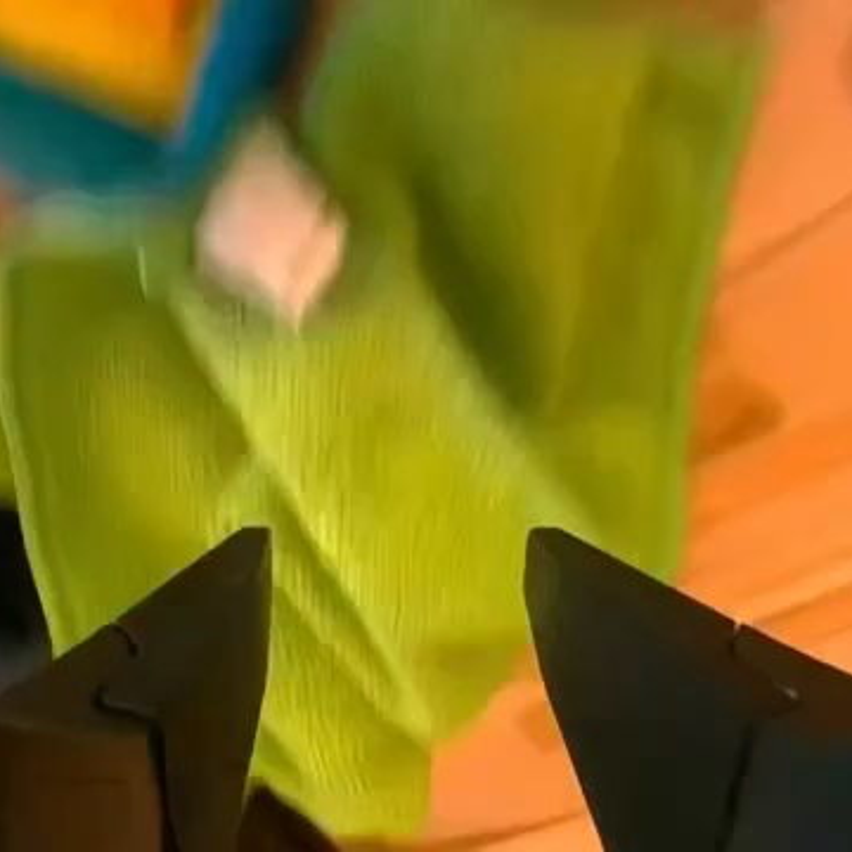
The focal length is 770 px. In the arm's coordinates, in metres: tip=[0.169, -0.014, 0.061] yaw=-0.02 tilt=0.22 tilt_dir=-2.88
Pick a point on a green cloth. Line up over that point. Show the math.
Green cloth: at (382, 405)
Where the gripper would land: (448, 424)
Gap right in the picture ≈ -0.013 m
Gap up in the picture ≈ 0.004 m
Picture right, in the arm's axes = (cos(yaw), sin(yaw)) = (cos(-0.02), sin(-0.02)) = (1.000, -0.020)
Picture up, in the arm's axes = (-sin(yaw), cos(yaw)) = (0.020, 1.000)
Move = gap right × picture right + gap up × picture up = -0.013 × (1.000, -0.020) + 0.004 × (0.020, 1.000) = (-0.013, 0.004) m
Goal = tip + move = (0.169, -0.014) + (-0.013, 0.004) = (0.156, -0.010) m
Length of the move = √((-0.013)² + 0.004²) = 0.014 m
Lined up before moving (within 0.02 m)? 0.014 < 0.02, so yes
